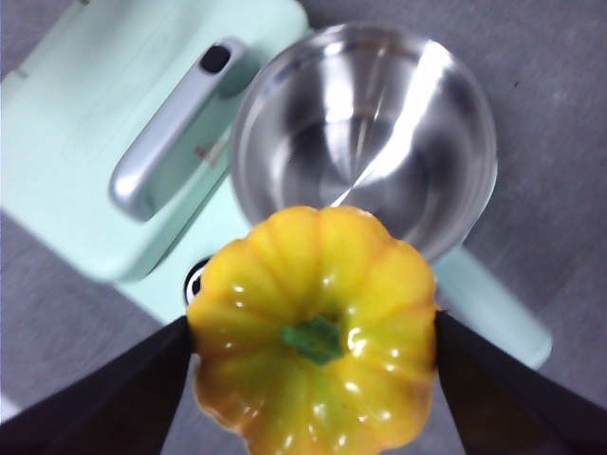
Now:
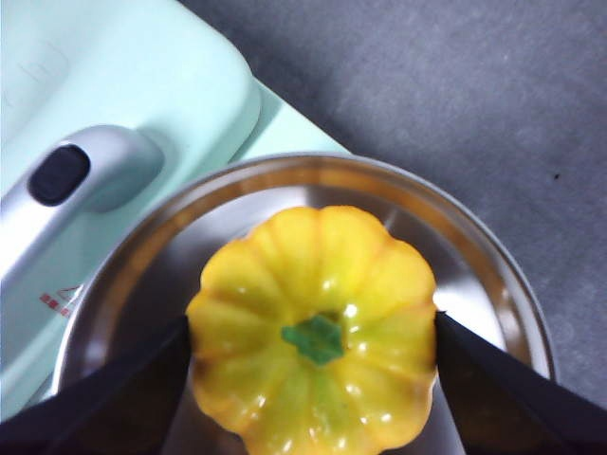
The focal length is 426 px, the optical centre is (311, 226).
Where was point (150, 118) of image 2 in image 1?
[250, 44]
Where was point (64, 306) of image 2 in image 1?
[208, 154]
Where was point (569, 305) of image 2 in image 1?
[535, 168]
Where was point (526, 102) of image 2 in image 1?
[489, 37]
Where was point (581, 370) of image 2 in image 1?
[550, 212]
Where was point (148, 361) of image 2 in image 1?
on the gripper
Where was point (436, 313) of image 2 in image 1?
on the gripper
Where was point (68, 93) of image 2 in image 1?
[201, 35]
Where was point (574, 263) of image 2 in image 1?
[535, 140]
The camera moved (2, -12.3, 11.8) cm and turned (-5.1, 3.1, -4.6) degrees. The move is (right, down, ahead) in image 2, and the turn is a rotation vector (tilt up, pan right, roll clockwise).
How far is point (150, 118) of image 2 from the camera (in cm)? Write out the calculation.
Same point in image 1: (250, 44)
Lens distortion: small
With the camera's turn undone = (250, 44) rotated by (5.1, -3.1, 4.6) degrees = (240, -10)
Parallax in y = -10 − 118 = -128 px
Pixels from centre = -10 − 226 = -236 px
Depth = (focal length × move down − pixels from centre × move ahead) ÷ parallax = (426 × (-12.3) − (-236) × 11.8) ÷ (-128) = (-5239.8 − (-2784.8)) ÷ (-128) = -2455 ÷ (-128) = 19.2 cm
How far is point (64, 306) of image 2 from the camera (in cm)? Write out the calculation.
Same point in image 1: (208, 154)
Lens distortion: small
With the camera's turn undone = (208, 154) rotated by (5.1, -3.1, 4.6) degrees = (189, 104)
Parallax in y = 104 − 306 = -202 px
Pixels from centre = 104 − 226 = -122 px
Depth = (focal length × move down − pixels from centre × move ahead) ÷ parallax = (426 × (-12.3) − (-122) × 11.8) ÷ (-202) = (-5239.8 − (-1439.6)) ÷ (-202) = -3800.2 ÷ (-202) = 18.8 cm
